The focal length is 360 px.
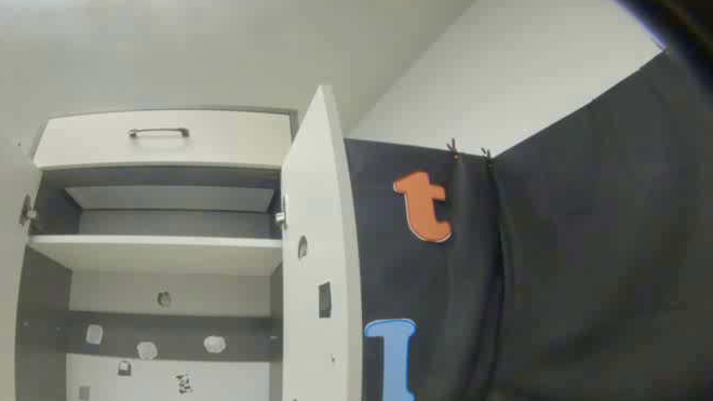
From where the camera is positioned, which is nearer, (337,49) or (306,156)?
(306,156)

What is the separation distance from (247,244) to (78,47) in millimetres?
1835

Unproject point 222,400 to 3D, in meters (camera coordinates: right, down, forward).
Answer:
(-0.279, 0.504, 0.606)

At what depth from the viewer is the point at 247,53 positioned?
6.162 feet

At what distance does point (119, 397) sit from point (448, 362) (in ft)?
2.95

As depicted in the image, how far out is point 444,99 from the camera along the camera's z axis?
175.9 centimetres

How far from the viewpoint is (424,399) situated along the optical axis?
828 millimetres

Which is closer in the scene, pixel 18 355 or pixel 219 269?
pixel 18 355

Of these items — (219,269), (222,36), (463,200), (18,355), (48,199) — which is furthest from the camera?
(222,36)

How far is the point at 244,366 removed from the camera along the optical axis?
2.183 ft

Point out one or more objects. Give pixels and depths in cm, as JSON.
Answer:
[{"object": "dark handle", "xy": [159, 132], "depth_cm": 60.1}, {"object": "white shoe cabinet", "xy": [167, 255], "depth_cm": 58.8}]

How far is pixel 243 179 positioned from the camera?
68.5cm

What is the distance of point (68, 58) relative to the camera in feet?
4.43

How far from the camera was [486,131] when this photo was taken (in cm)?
140.8

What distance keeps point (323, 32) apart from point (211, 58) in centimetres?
68.0

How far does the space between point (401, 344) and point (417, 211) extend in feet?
1.53

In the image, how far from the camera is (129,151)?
55.4 cm

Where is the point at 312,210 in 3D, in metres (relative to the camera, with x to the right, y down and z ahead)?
(-0.053, 0.013, 0.418)
